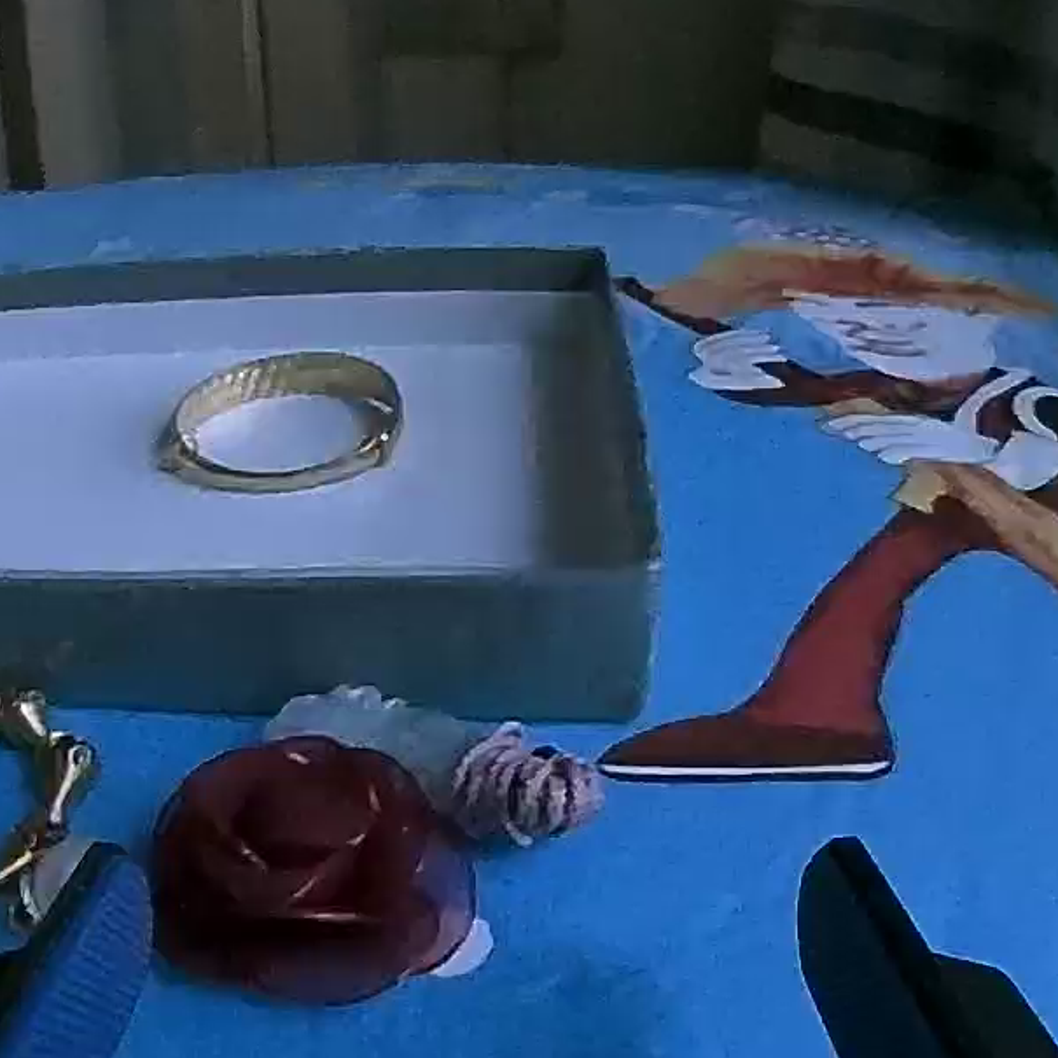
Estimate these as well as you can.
Question: Is the dark red fabric rose thinner than 100mm across? Answer yes or no.
Answer: yes

Question: Pretend the robot grabs the dark red fabric rose and brings it to the shallow grey tray at 518,639. Does the gripper carry it left or right in the frame?
Answer: right

Question: To get to the shallow grey tray at 518,639, what vertical direction in the photo does the dark red fabric rose need to move in?
Answer: up

